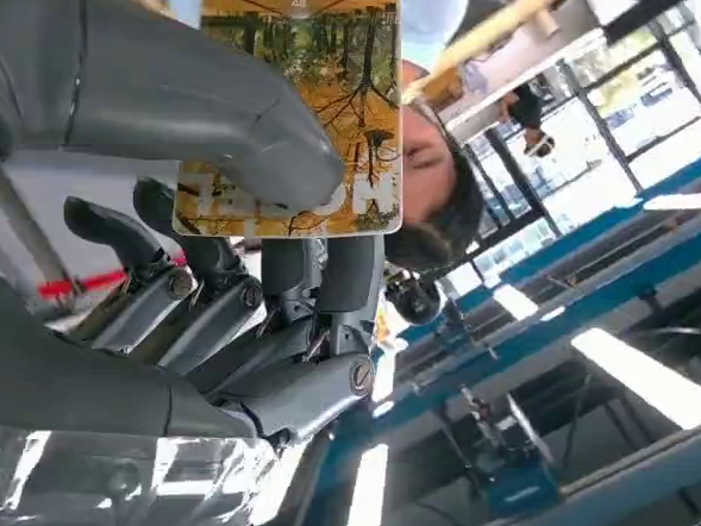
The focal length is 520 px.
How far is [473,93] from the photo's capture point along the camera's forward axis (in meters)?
2.48

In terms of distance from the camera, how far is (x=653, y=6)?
84.99 inches

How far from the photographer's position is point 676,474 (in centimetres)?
172.9

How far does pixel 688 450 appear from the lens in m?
1.72
